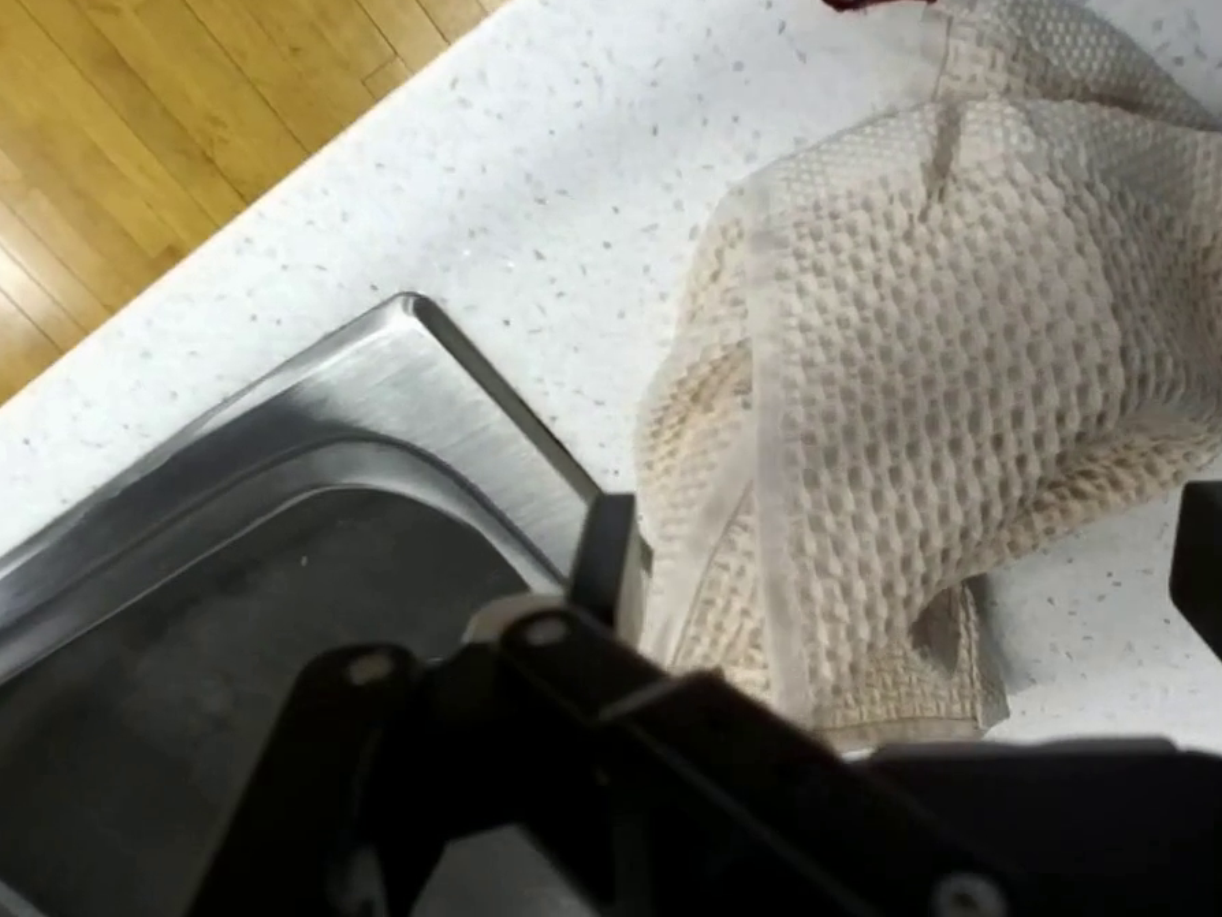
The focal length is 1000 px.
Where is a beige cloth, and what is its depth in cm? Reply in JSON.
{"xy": [1042, 276], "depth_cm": 19.1}
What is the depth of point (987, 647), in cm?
31.6
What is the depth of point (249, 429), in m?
0.32
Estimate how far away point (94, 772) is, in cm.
52.1
